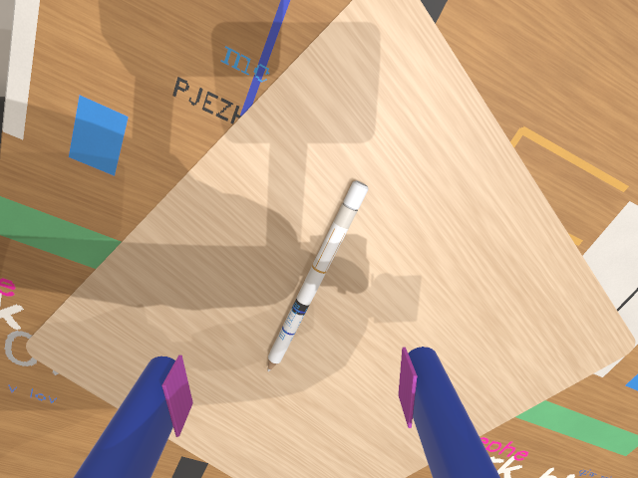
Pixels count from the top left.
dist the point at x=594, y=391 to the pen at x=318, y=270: 21 cm
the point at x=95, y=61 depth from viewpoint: 13 cm
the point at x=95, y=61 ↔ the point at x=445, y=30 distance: 15 cm
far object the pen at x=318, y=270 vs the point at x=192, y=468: The point at x=192, y=468
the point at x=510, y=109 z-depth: 15 cm
